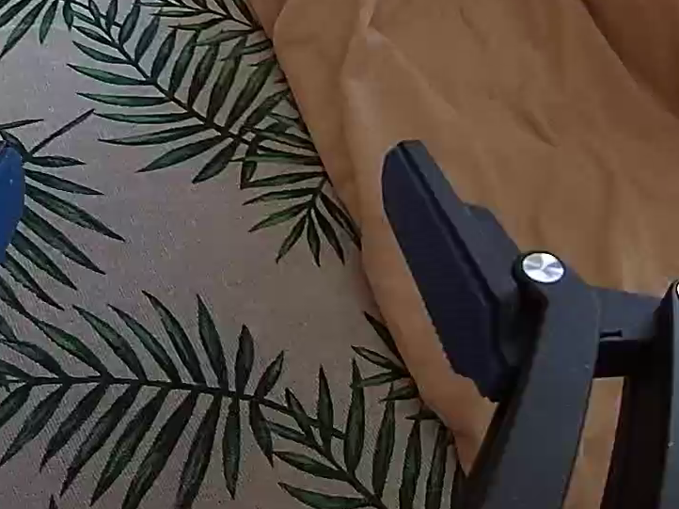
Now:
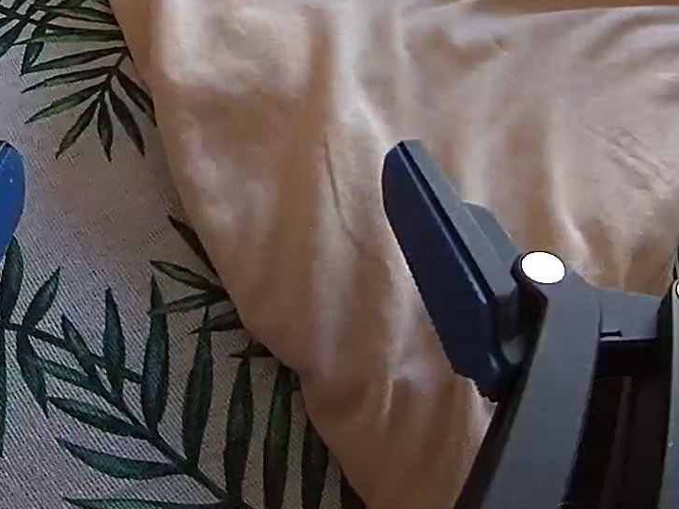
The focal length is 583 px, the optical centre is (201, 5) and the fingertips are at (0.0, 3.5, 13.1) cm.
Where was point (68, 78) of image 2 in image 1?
[280, 195]
